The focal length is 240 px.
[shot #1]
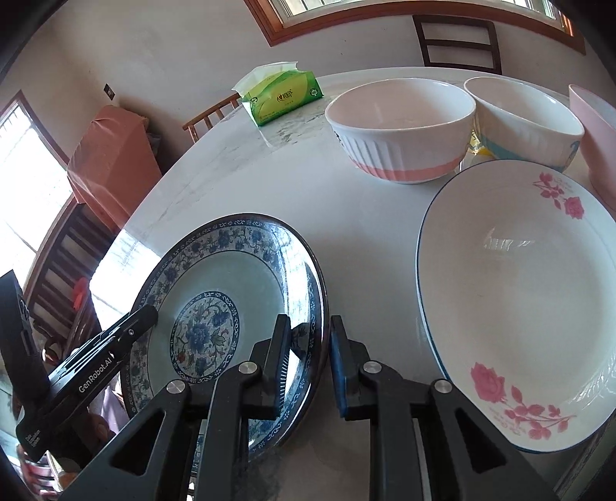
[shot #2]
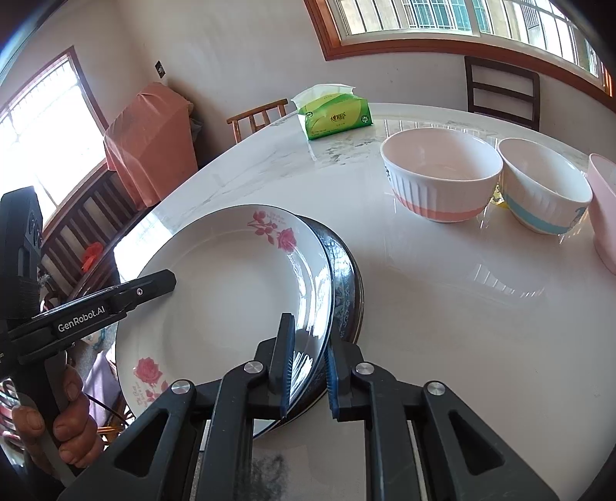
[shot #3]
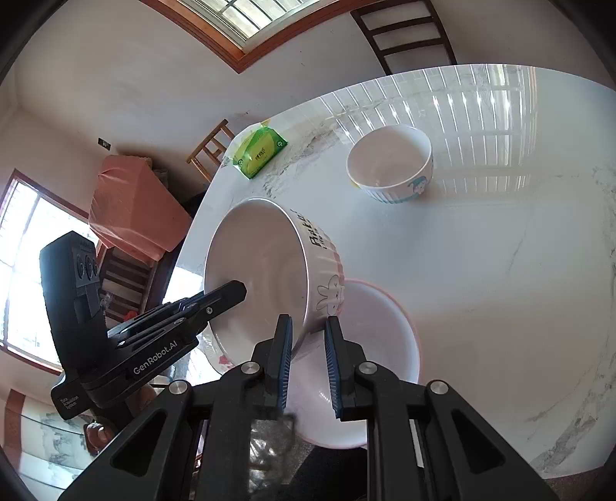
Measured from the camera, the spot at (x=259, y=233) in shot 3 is 7.1 inches away.
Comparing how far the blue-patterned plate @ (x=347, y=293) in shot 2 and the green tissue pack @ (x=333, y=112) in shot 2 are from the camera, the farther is the green tissue pack.
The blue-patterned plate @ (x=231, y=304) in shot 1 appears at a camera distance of 6.4 inches.
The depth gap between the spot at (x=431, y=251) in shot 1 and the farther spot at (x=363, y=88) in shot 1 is 2.3 inches.
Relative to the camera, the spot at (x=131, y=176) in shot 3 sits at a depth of 66.3 inches.
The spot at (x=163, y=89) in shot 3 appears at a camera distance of 41.4 inches.
